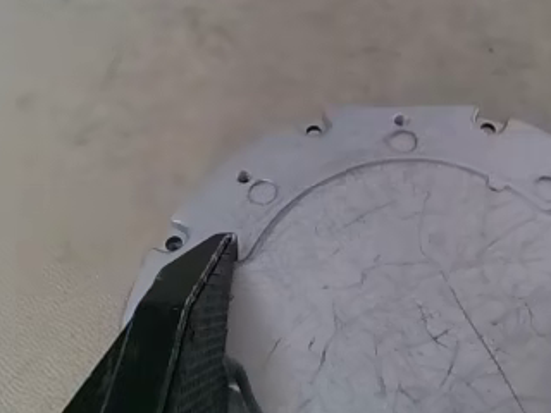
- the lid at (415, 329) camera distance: 99 millimeters
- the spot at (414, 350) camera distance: 97 millimeters
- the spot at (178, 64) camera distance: 182 millimeters
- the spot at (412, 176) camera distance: 113 millimeters
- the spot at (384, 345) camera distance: 98 millimeters
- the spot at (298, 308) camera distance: 103 millimeters
